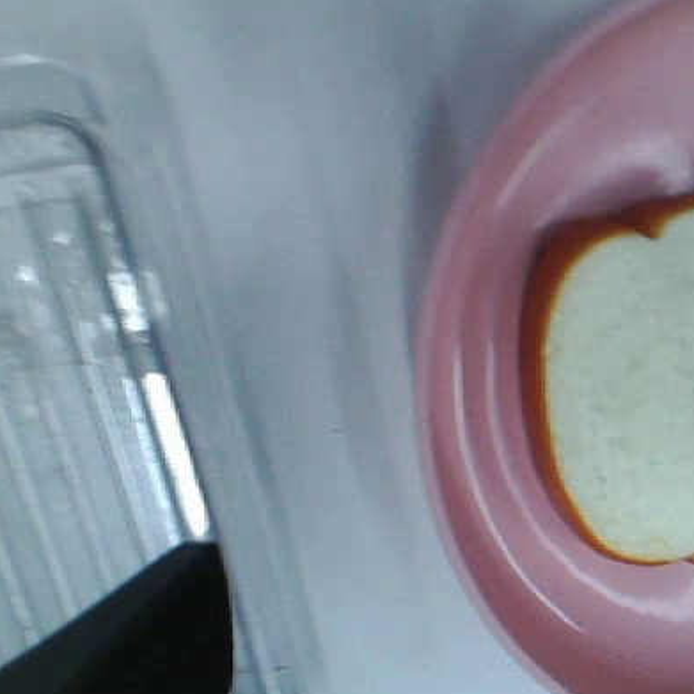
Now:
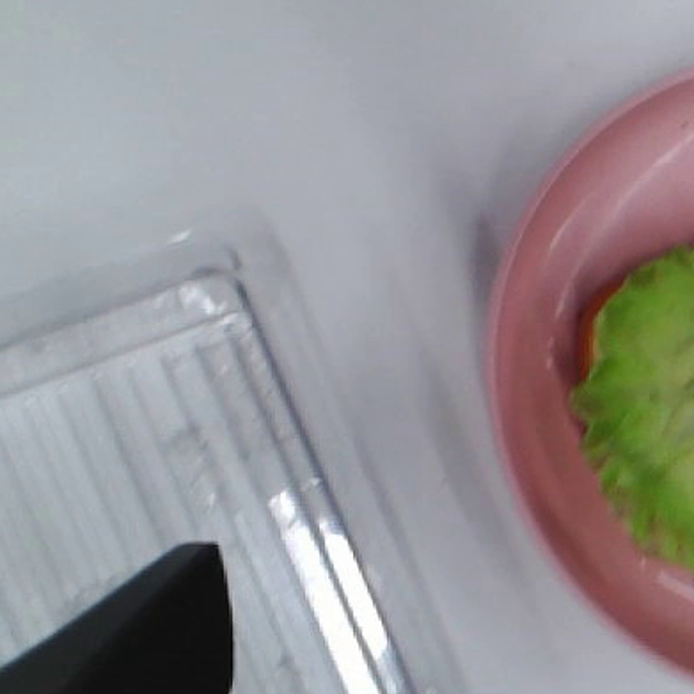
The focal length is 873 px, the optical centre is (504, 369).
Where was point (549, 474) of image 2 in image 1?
[469, 445]
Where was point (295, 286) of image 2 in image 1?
[176, 146]
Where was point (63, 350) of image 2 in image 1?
out of view
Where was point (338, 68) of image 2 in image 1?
out of view
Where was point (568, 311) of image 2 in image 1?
[528, 249]
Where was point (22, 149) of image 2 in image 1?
out of view
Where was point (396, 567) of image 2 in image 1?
[262, 521]
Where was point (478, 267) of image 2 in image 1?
[424, 168]
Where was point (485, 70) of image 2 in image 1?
out of view
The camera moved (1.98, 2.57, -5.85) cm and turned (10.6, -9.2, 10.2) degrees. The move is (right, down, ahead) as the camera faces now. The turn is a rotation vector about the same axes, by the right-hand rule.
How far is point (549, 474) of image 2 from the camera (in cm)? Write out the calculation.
In image 1: (469, 445)
Lens distortion: small
Without the rotation = (469, 445) rotated by (-10.6, 9.2, -10.2) degrees = (640, 606)
Parallax in y = 606 − 474 = 132 px
Pixels from centre = 606 − 369 = 237 px
Depth = (focal length × move down − pixels from centre × move ahead) / parallax = (873 × 2.57 − 237 × (-5.85)) / 132 = (2243.61 − (-1386.45)) / 132 = 3630.06 / 132 = 27.5 cm
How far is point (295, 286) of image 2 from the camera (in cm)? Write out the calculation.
In image 1: (176, 146)
Lens distortion: small
Without the rotation = (176, 146) rotated by (-10.6, 9.2, -10.2) degrees = (316, 363)
Parallax in y = 363 − 286 = 77 px
Pixels from centre = 363 − 369 = -6 px
Depth = (focal length × move down − pixels from centre × move ahead) / parallax = (873 × 2.57 − (-6) × (-5.85)) / 77 = (2243.61 − 35.1) / 77 = 2208.51 / 77 = 28.7 cm
